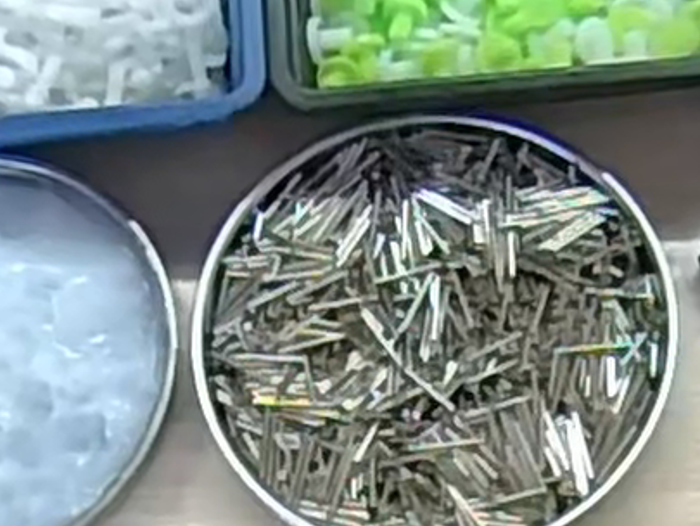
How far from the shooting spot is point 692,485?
363 millimetres

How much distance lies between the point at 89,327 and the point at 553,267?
0.138 m

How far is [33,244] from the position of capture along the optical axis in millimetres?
390

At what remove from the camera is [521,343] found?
0.365m

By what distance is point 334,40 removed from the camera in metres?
0.383

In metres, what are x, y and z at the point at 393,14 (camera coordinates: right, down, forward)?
(0.013, -0.073, 0.380)

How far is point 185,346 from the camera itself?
37.2 centimetres

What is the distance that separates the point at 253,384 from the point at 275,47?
0.097 m

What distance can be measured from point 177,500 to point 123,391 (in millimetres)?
36

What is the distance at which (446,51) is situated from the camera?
0.376m

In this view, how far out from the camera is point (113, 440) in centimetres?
36.9

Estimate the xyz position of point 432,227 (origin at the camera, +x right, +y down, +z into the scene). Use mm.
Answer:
(25, -11, 381)

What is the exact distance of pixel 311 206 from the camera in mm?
387

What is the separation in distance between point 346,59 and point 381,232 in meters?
0.052

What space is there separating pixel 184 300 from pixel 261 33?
0.263 feet

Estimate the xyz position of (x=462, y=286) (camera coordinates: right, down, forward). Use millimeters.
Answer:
(33, 7, 373)

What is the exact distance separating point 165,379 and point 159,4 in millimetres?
114

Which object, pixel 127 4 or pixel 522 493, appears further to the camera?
pixel 127 4

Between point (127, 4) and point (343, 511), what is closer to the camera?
point (343, 511)

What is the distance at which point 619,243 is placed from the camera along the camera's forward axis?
1.214 ft
